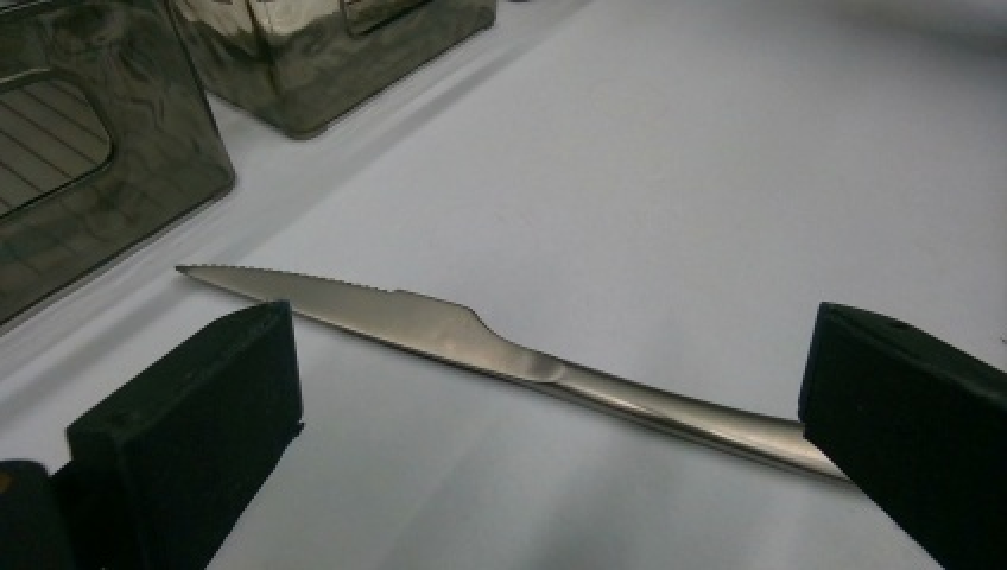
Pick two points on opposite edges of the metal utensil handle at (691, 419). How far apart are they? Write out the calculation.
True size ≈ 1.1 cm
Edge pixels: (687, 438), (697, 399)
Apparent size = sqrt((697 - 687)^2 + (438 - 399)^2) = 40 px
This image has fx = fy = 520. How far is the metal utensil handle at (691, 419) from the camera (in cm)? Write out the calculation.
Distance = focal length * true size / apparent size = 520 * 1.1 / 40 = 14.3 cm
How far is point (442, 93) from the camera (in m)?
0.250
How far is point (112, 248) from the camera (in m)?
0.170
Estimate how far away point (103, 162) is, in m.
0.156
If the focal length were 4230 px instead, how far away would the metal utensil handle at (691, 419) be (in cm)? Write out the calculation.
Distance = focal length * true size / apparent size = 4230 * 1.1 / 40 = 116.3 cm
